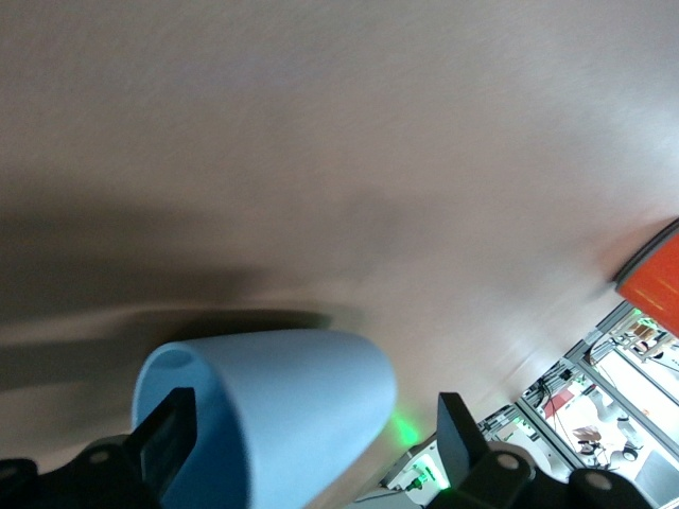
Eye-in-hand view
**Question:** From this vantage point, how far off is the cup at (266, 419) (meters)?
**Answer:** 0.131 meters.

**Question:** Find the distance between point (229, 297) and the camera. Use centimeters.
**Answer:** 16.4 centimeters.

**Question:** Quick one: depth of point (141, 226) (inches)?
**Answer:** 4.7 inches.

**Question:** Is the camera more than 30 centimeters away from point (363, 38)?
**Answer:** No.

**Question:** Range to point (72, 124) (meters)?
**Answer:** 0.091 meters.

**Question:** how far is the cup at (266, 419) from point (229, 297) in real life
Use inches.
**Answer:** 2.1 inches.

